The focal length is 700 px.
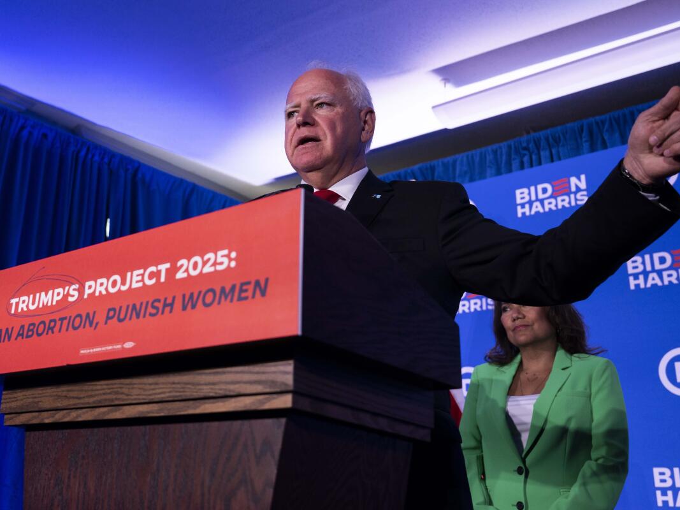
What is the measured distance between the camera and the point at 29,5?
3.64m

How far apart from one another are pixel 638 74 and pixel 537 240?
11.8 ft

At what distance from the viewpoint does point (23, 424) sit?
98 cm

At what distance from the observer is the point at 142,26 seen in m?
3.82

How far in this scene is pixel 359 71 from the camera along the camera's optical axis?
4207 mm

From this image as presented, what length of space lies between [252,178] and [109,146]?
116 cm

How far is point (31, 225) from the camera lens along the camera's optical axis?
4.40m

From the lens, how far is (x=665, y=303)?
3.41 m

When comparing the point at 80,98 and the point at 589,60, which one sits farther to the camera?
the point at 80,98

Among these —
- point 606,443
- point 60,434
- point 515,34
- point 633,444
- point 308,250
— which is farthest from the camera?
point 515,34

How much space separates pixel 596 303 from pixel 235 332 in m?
3.25

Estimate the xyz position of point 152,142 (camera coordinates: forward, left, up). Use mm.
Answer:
(5140, 1382, 830)

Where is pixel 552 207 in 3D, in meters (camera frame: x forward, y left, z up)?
(3.91, -1.20, 0.27)

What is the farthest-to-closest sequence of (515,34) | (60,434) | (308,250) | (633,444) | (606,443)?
(515,34), (633,444), (606,443), (60,434), (308,250)

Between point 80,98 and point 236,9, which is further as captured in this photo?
point 80,98

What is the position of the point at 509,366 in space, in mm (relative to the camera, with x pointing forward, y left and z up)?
(3264, -795, -525)

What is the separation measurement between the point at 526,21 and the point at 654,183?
3112 mm

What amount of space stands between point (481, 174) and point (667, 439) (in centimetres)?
224

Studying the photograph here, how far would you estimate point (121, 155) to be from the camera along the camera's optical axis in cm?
501

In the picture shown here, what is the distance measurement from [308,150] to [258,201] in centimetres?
82

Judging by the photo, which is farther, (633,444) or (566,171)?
(566,171)

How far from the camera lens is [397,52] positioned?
401 cm

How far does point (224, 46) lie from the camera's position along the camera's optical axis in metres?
3.99
